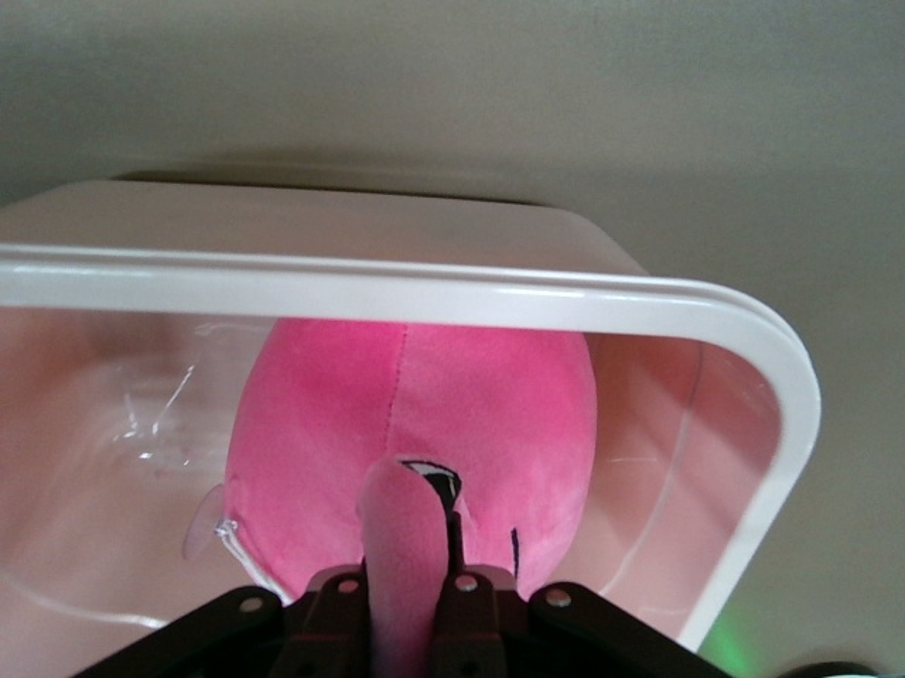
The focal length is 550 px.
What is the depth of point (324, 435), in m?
0.17
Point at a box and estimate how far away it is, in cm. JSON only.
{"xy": [146, 290], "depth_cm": 13.1}
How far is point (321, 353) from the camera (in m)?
0.19
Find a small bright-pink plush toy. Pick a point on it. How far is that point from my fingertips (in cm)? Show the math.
Where the fingertips would meet: pixel (419, 540), depth ≈ 16.4 cm
Small bright-pink plush toy: pixel (362, 413), depth ≈ 17.2 cm
Ahead = object depth - fingertip depth = 17.2 - 16.4 = 0.8 cm
Right of the fingertips ≈ -1.8 cm
Down from the fingertips ≈ -3.7 cm
Distance = sqrt(ahead^2 + right^2 + down^2) = sqrt(0.8^2 + (-1.8)^2 + (-3.7)^2) = 4.2 cm
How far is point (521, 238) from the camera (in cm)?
19.7
